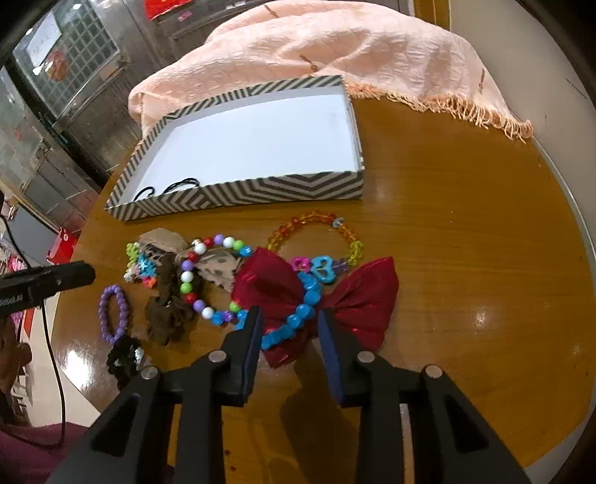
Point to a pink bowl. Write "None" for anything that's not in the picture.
None
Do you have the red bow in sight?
yes
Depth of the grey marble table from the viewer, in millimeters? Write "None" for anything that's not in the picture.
None
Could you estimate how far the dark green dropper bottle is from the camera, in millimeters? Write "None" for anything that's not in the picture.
None
